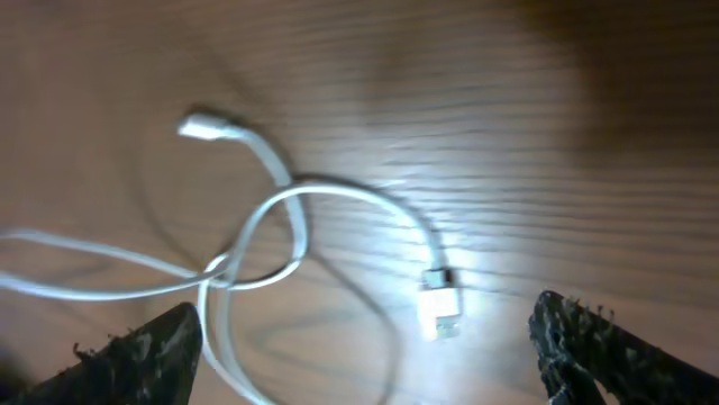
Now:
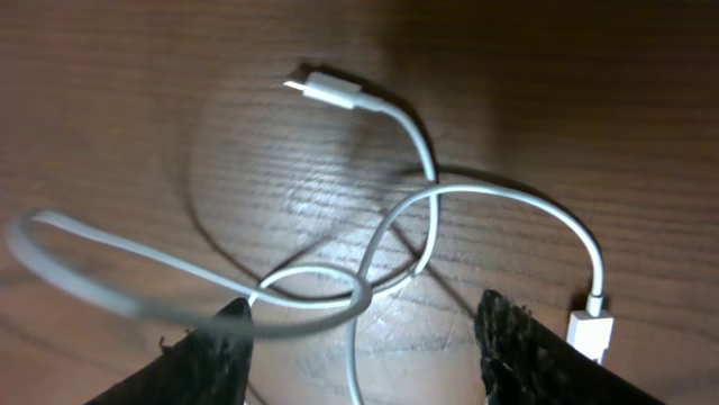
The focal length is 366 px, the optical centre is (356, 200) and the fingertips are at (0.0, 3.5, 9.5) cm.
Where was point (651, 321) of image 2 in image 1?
[493, 289]
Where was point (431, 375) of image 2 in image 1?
[343, 342]
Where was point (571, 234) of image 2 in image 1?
[404, 219]
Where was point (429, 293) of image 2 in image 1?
[318, 273]
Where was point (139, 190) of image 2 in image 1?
[109, 207]
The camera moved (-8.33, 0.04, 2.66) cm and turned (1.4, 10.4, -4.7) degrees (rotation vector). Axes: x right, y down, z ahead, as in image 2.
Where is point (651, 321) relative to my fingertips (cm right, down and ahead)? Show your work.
In image 1: (493, 289)
Lens distortion: small
Without the rotation = (493, 289) rotated by (-1.4, -10.4, 4.7) degrees = (414, 302)
Parallax in x = 414 − 651 = -237 px
Pixels from centre = 414 − 356 = 58 px
Depth = (focal length × move right − pixels from centre × move ahead) ÷ parallax = (366 × (-8.33) − 58 × 2.66) ÷ (-237) = (-3048.78 − 154.28) ÷ (-237) = -3203.06 ÷ (-237) = 13.5 cm
Right of the camera = (x − centre x) × depth ÷ focal length = (651 − 356) × 13.5 ÷ 366 = 10.9 cm
Down from the camera = (y − centre y) × depth ÷ focal length = (321 − 200) × 13.5 ÷ 366 = 4.5 cm
Offset = (right, down, depth) − fingertips = (10.9, 4.5, 13.5) − (0.0, 3.5, 9.5) = (10.9, 1.0, 4.0) cm
If I closed now, would that point be between the fingertips? no
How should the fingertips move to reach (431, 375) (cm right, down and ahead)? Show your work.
In image 1: (343, 342)
Lens distortion: small
Without the rotation = (343, 342) rotated by (-1.4, -10.4, 4.7) degrees = (262, 352)
Parallax in x = 262 − 431 = -169 px
Pixels from centre = 262 − 356 = -94 px
Depth = (focal length × move right − pixels from centre × move ahead) ÷ parallax = (366 × (-8.33) − (-94) × 2.66) ÷ (-169) = (-3048.78 − (-250.04)) ÷ (-169) = -2798.74 ÷ (-169) = 16.6 cm
Right of the camera = (x − centre x) × depth ÷ focal length = (431 − 356) × 16.6 ÷ 366 = 3.4 cm
Down from the camera = (y − centre y) × depth ÷ focal length = (375 − 200) × 16.6 ÷ 366 = 7.9 cm
Offset = (right, down, depth) − fingertips = (3.4, 7.9, 16.6) − (0.0, 3.5, 9.5) = (3.4, 4.4, 7.1) cm
If I closed now, would that point be between the fingertips? no
